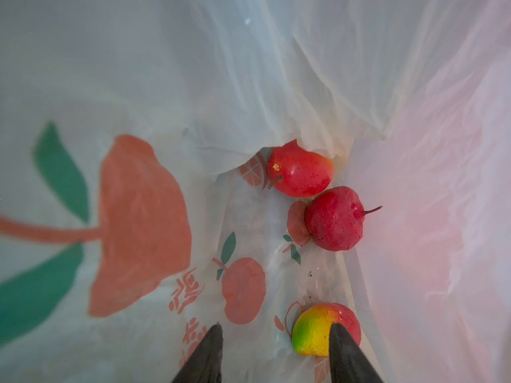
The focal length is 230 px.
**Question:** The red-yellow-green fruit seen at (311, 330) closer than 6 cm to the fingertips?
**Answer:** no

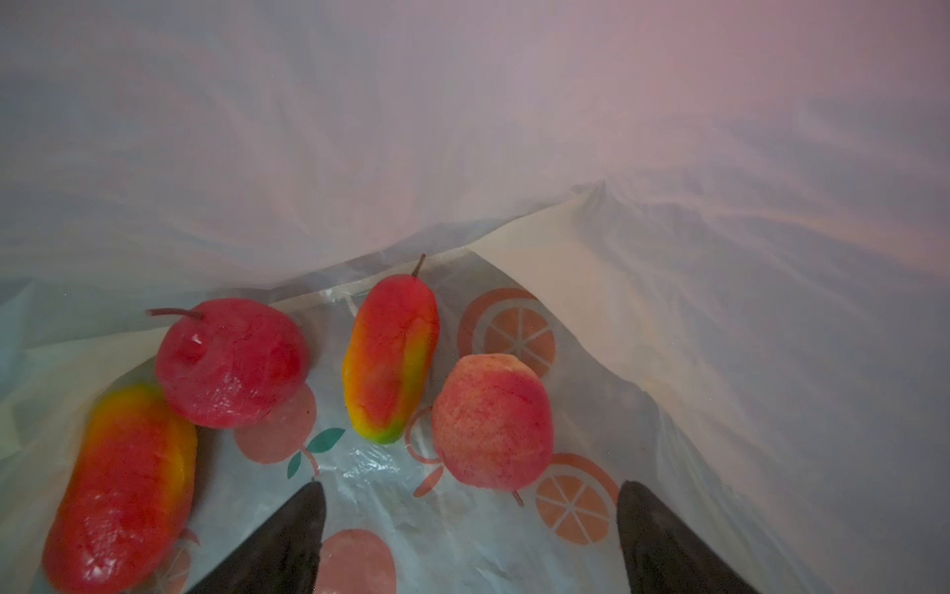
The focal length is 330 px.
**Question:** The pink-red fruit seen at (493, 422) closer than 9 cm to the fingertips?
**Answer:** yes

